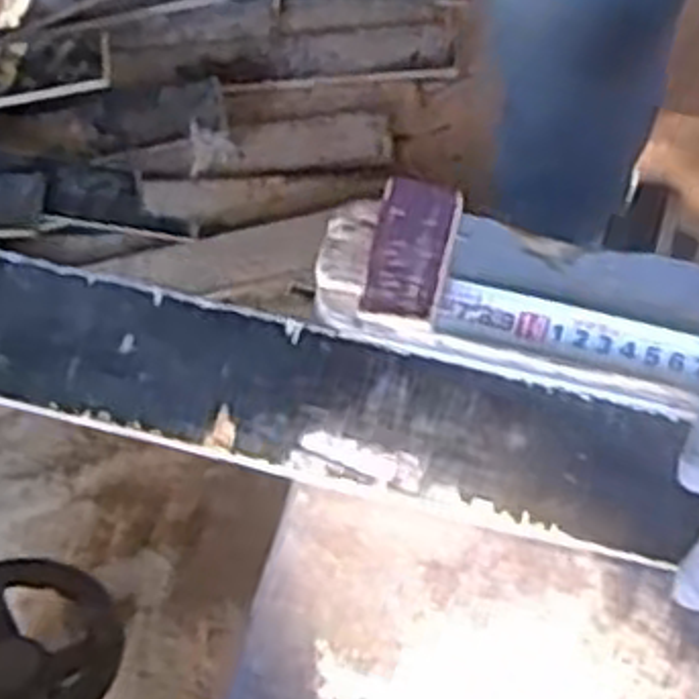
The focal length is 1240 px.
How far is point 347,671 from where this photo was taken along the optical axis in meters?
0.532

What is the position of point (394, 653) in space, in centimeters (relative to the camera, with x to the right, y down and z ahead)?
(2.0, 12.9, 53.2)

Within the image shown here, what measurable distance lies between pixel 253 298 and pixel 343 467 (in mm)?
819

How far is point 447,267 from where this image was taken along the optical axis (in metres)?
0.512

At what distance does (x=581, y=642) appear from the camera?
20.64 inches

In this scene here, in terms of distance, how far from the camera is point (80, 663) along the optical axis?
71.6 centimetres

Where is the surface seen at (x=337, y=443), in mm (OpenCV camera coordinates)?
(-4, 40, 530)

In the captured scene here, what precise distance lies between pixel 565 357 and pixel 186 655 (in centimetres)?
66.0

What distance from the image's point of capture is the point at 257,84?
1.435m

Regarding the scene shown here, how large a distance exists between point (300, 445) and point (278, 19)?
39.85 inches

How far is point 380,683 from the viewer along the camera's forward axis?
0.529m

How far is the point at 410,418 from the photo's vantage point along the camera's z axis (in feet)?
1.737

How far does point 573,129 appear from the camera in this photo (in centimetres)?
97.7

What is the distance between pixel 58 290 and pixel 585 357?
0.234m

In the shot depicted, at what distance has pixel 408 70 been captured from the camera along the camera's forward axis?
1.413 metres

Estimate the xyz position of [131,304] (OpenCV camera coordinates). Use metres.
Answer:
(-0.094, -0.020, 0.560)
